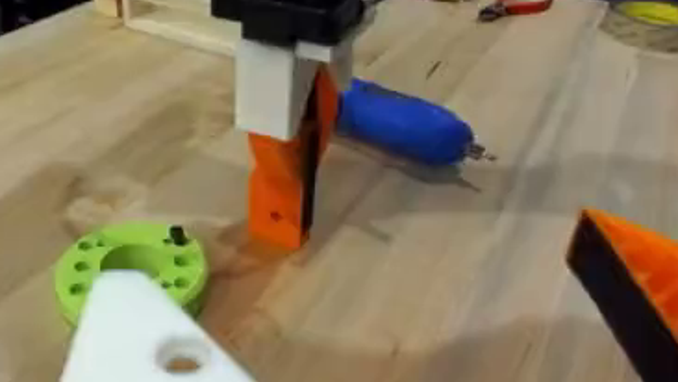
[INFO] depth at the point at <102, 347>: 13.3 centimeters
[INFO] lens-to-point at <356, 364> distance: 36.8 centimeters
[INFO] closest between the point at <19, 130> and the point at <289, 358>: The point at <289, 358>
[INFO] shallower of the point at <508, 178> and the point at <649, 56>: The point at <508, 178>
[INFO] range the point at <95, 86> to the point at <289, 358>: 36.5 centimeters
